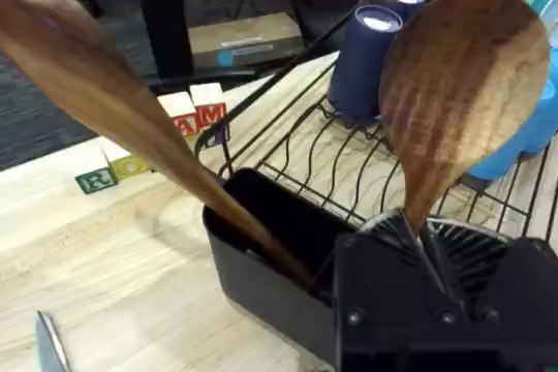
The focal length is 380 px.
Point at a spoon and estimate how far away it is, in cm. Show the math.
Position in the image: (466, 93)
Edges: (394, 43), (499, 146)
Size in the image = √((499 − 394)² + (146 − 43)²) = 147 px
Real size ≈ 7.0 cm
Depth = focal length × real size ÷ size in the image = 380 × 7.0 ÷ 147 = 18.1 cm
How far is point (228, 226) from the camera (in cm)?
22.3
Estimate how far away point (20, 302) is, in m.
0.290
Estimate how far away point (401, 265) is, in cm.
14.2
